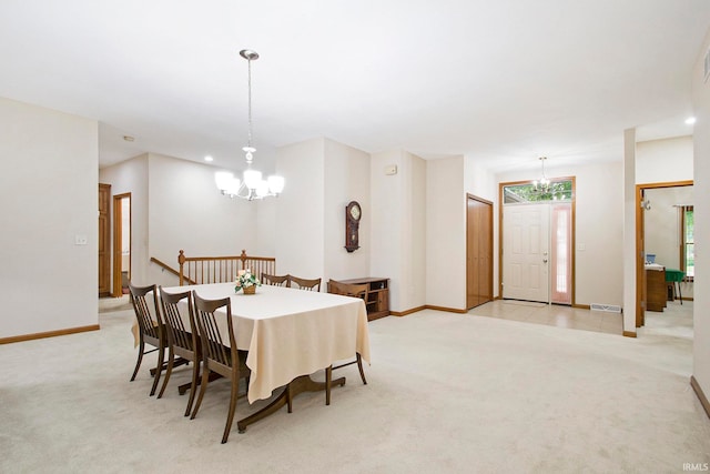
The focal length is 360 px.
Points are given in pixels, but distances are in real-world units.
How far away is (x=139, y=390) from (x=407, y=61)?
3.51 metres

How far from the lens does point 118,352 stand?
3.81 m

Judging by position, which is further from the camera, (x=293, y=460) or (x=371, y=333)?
(x=371, y=333)

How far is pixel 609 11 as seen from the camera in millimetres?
2400

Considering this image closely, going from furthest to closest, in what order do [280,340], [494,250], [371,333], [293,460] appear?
[494,250] > [371,333] > [280,340] > [293,460]

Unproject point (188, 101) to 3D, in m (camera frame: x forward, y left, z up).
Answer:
(3.95, 1.84, 1.50)

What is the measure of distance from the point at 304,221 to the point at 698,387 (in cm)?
457

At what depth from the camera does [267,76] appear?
3.34m

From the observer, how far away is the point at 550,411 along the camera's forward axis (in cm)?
258

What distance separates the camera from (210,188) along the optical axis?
290 inches

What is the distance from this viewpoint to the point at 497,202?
24.9ft

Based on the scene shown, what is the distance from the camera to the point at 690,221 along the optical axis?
693 cm

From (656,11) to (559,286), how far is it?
562cm

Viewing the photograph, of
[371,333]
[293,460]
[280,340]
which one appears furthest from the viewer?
[371,333]

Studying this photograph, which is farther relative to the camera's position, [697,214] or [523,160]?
[523,160]

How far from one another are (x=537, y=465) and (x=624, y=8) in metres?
2.90

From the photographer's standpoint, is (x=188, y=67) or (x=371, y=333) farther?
(x=371, y=333)

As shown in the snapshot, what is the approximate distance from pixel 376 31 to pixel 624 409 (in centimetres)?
332

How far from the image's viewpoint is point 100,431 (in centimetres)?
226

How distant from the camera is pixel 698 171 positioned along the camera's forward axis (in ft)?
9.39

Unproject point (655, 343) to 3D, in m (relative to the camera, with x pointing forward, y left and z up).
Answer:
(4.32, -3.63, -1.29)

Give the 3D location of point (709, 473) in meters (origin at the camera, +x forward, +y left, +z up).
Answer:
(1.89, -1.88, -1.25)

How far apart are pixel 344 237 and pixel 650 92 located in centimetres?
400
